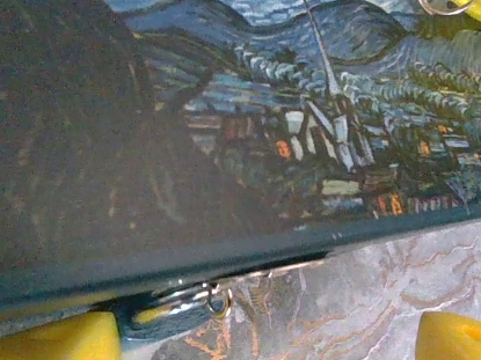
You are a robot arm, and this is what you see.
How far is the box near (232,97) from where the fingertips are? 0.055 m.
